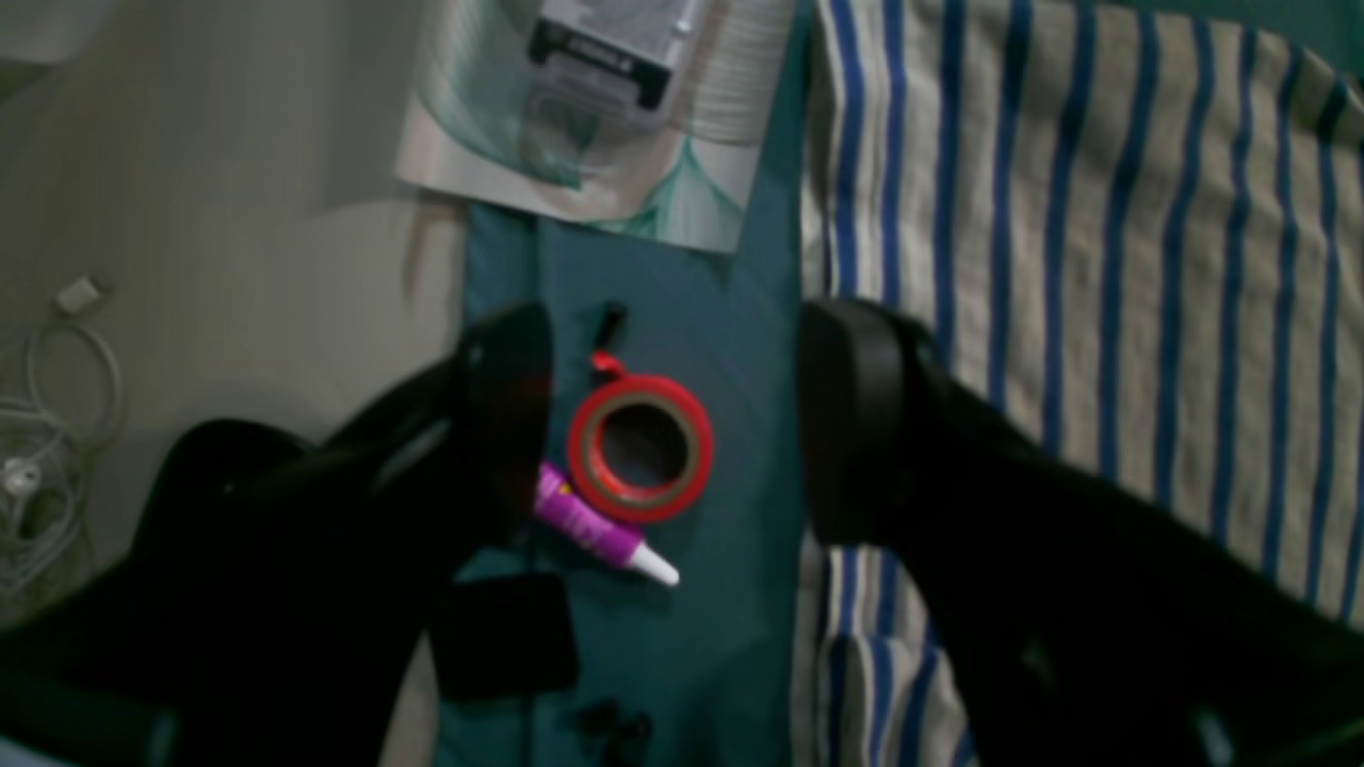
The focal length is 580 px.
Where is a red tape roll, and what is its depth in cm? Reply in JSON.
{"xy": [636, 504], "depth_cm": 19.1}
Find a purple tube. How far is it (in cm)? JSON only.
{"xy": [609, 539], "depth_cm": 19.3}
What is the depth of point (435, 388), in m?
0.077
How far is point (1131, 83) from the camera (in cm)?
17.0
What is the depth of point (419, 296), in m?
0.207
